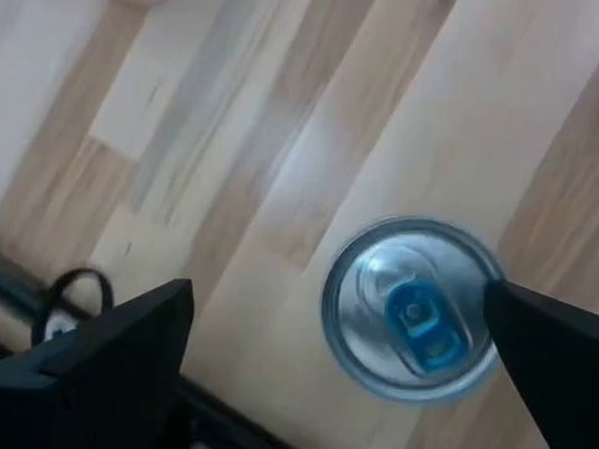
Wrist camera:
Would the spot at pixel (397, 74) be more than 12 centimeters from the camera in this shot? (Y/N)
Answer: Y
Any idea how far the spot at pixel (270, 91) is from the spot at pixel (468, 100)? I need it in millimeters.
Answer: My estimate is 116 millimeters.
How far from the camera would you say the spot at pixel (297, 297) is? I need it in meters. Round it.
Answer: 0.25 meters, roughly.
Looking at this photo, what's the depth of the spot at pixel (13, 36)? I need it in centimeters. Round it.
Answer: It's roughly 28 centimeters from the lens.
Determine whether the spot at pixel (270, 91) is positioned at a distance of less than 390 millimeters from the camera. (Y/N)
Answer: Y
